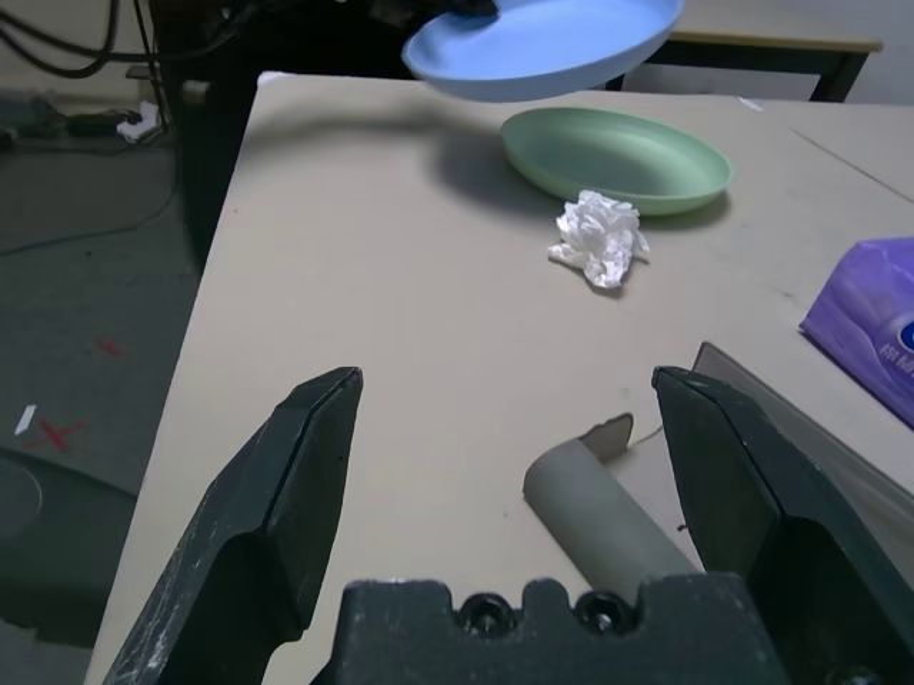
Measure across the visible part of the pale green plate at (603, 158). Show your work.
Physical span ≈ 17.9 cm
Edge pixels: (503, 138), (727, 183)
Span in the image = sqrt((727 - 503)^2 + (183 - 138)^2) = 228 px
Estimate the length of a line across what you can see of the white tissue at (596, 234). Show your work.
Physical span ≈ 4.8 cm
Edge pixels: (564, 214), (631, 257)
Span in the image = sqrt((631 - 564)^2 + (257 - 214)^2) = 80 px
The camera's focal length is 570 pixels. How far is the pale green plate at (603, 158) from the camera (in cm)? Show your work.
Depth = focal length * physical span / span in the image = 570 * 17.9 / 228 = 44.8 cm
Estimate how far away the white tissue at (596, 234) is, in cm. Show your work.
Depth = focal length * physical span / span in the image = 570 * 4.8 / 80 = 34.2 cm
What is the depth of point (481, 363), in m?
0.275
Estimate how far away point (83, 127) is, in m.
2.178
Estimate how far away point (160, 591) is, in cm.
6.8
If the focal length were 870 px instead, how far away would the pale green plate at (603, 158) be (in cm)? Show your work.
Depth = focal length * physical span / span in the image = 870 * 17.9 / 228 = 68.3 cm
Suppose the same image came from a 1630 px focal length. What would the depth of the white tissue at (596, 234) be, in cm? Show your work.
Depth = focal length * physical span / span in the image = 1630 * 4.8 / 80 = 97.8 cm
